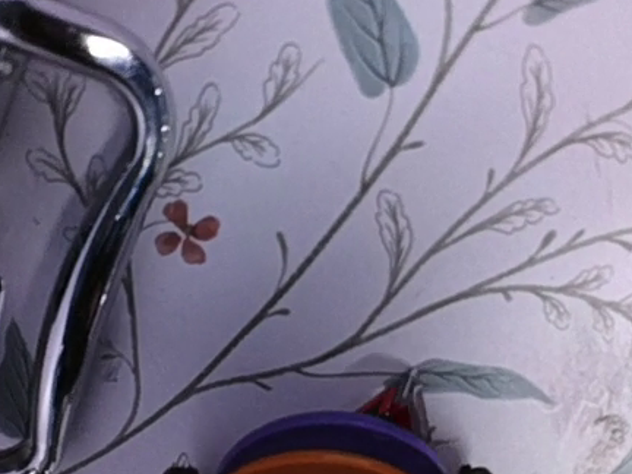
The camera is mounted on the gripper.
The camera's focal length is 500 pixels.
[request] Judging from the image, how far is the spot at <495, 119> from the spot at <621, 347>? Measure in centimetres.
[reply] ~5.4 cm
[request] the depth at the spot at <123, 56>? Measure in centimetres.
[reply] ~7.0 cm
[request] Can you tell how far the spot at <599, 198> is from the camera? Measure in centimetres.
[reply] ~8.3 cm
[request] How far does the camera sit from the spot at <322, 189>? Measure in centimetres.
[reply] ~8.7 cm
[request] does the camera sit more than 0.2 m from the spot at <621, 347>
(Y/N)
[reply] N
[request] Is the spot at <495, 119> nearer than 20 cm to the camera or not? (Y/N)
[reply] Y
